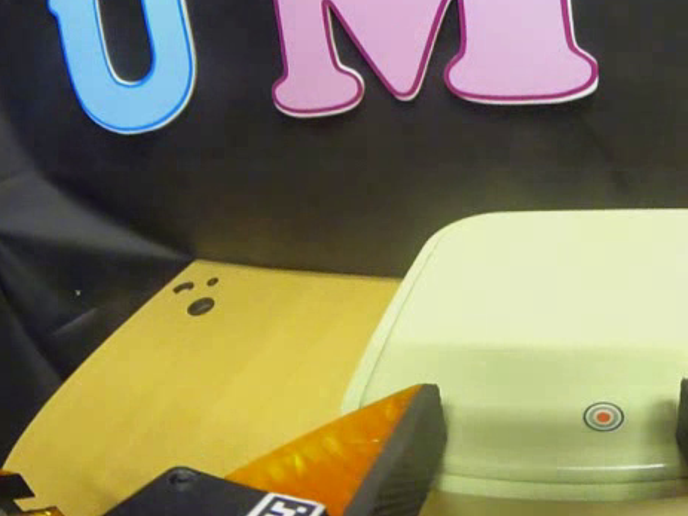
Kindly provide the distance between point x=458, y=313 and the lid near x=602, y=332. Answer in meters. Tell me briefly. -> About 0.068 m, straight-line.
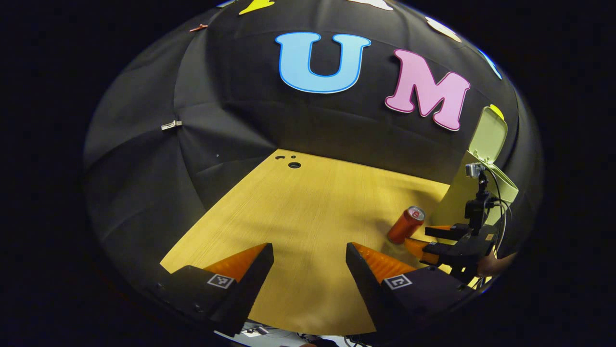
Kindly provide the distance between point x=232, y=270 and point x=368, y=250. Answer in meters. Tell me briefly. -> About 0.122 m, straight-line.
